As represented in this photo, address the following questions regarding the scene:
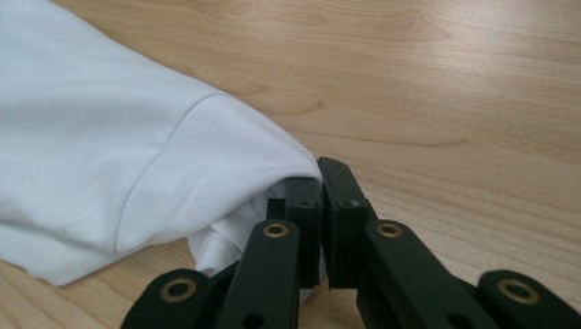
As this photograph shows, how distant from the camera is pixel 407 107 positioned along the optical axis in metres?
0.14

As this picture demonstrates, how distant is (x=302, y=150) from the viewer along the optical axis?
0.10m

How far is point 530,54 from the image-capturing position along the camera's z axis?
0.14 metres

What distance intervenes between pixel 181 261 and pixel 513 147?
0.448 ft

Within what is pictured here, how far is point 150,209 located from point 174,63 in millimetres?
115

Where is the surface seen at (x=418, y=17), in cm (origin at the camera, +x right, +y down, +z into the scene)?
(7.2, -8.2, 16.5)

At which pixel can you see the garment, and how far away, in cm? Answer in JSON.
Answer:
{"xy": [137, 158], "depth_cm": 10.2}

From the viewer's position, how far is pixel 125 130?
0.357 ft

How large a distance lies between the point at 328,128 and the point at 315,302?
75mm

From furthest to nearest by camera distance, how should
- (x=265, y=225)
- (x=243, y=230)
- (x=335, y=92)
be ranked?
1. (x=335, y=92)
2. (x=243, y=230)
3. (x=265, y=225)

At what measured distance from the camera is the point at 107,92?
4.43 inches

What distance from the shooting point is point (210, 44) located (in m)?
0.18

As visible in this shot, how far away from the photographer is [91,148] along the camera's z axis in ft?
0.36

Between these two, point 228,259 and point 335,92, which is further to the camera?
point 335,92

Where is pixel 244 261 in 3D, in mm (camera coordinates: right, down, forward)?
(-9, 19, 60)

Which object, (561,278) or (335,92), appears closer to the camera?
(561,278)

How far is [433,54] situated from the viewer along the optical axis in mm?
151

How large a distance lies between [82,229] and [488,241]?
0.457 ft
